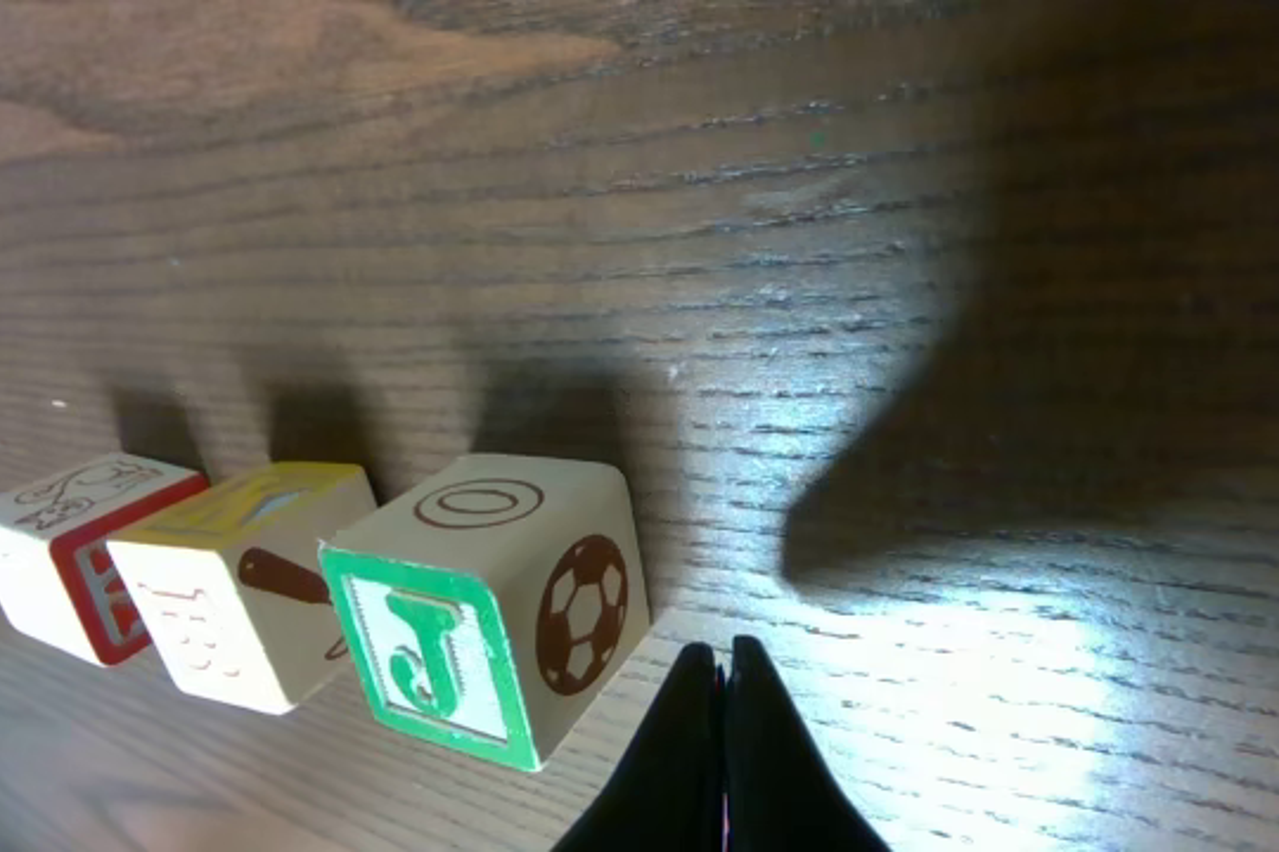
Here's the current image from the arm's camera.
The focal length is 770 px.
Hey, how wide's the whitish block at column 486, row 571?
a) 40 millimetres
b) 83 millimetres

a

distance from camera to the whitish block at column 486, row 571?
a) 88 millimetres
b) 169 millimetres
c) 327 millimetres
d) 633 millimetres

a

